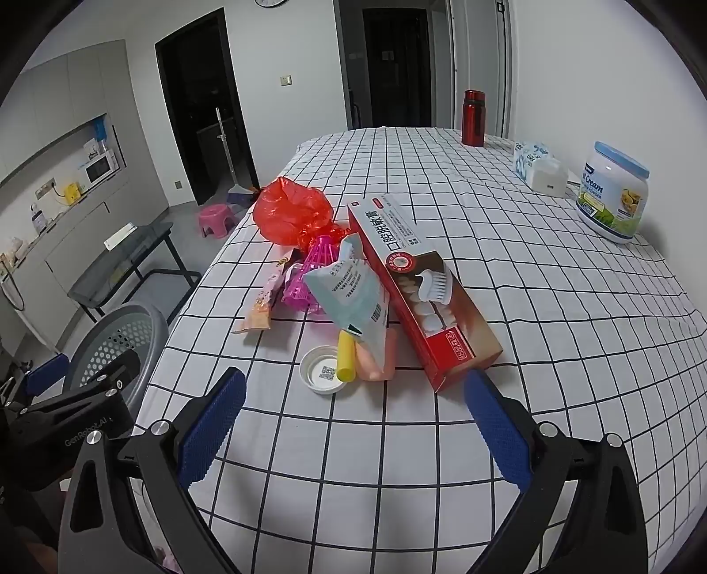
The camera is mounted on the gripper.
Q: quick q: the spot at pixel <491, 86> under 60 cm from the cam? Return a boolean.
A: False
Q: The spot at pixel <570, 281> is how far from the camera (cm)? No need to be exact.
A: Maybe 26 cm.
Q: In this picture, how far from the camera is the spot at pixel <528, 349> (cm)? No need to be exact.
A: Around 21 cm.
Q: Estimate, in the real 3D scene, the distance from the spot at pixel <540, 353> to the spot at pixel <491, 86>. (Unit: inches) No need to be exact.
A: Around 86 in, point to point.
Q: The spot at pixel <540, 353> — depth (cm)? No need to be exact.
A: 20 cm or so.
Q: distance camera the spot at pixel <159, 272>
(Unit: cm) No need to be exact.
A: Maybe 169 cm.
